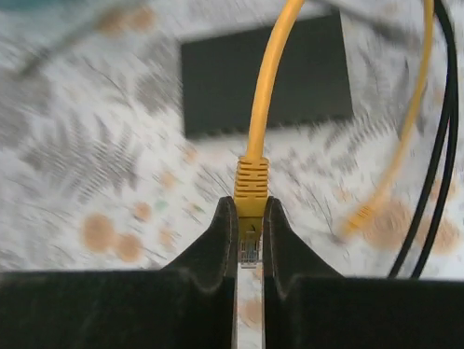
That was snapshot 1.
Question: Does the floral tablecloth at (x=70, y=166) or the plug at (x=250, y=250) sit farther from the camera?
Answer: the floral tablecloth

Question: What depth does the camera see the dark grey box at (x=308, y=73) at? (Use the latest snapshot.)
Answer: 32.2 centimetres

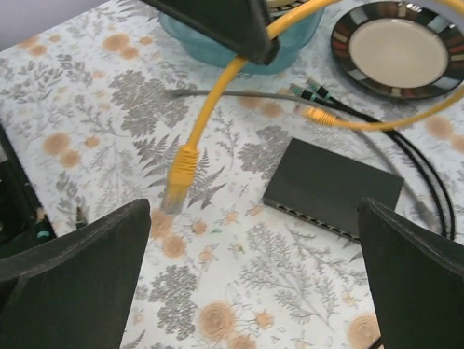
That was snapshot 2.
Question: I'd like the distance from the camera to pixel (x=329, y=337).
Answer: 40.8 centimetres

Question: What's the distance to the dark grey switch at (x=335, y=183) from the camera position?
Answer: 46.7 centimetres

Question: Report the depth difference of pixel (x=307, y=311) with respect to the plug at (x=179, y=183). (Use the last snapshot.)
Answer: 21.6 centimetres

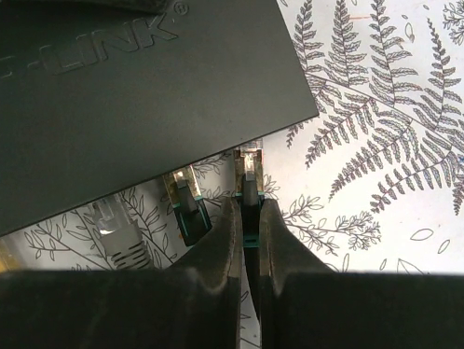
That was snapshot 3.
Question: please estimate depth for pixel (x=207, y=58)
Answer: 13.0 centimetres

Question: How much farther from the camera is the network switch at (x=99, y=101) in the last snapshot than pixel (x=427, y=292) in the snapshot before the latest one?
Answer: 3.8 centimetres

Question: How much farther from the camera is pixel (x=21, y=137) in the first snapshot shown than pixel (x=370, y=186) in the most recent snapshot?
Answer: 27.5 centimetres

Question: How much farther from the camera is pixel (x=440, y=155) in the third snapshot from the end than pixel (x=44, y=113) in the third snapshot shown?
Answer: 17.6 centimetres

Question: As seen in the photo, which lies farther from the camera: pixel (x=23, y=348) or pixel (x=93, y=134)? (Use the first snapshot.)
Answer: pixel (x=93, y=134)

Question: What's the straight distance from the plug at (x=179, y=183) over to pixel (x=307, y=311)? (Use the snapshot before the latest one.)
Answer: 28.9 centimetres

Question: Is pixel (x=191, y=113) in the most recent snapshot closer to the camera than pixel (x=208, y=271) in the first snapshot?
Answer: no

